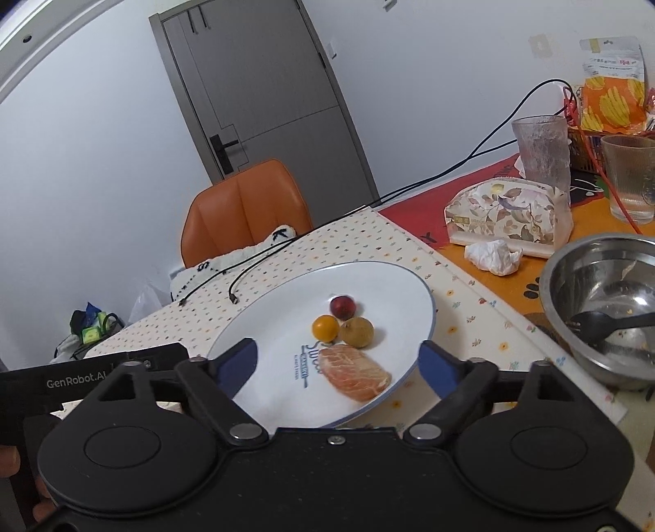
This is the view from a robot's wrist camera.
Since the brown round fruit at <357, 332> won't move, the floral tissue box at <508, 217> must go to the left in the image to meet it.
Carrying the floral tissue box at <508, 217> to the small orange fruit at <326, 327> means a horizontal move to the left in the frame.
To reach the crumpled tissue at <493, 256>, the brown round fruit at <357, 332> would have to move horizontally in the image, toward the right.
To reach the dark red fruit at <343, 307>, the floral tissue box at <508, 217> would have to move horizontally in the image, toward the left.
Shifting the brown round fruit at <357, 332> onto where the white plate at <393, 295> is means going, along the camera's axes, 3.4cm right, 2.8cm up and 2.7cm forward.
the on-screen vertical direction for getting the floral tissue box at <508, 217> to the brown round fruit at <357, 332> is down
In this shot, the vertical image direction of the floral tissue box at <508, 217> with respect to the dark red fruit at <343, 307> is up.
